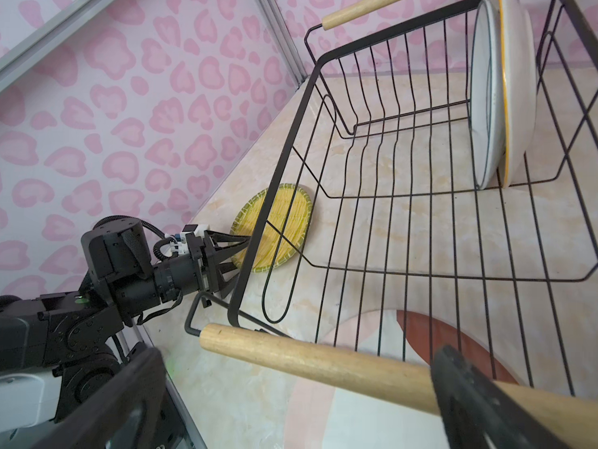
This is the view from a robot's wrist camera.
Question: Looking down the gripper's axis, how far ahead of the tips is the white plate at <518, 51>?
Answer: 20.0 cm or so.

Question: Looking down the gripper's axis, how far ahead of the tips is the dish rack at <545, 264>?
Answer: 17.1 cm or so.

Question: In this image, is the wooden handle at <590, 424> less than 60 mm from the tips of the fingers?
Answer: No

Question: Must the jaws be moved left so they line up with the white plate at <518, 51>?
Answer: No

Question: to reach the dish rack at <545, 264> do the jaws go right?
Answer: Yes

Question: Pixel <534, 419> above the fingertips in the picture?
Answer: No.

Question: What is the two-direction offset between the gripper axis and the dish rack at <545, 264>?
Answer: It's 27.1 cm right and 9.4 cm down.

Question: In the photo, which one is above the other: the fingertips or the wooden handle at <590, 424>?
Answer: The fingertips appear above the wooden handle at <590, 424> in the photo.

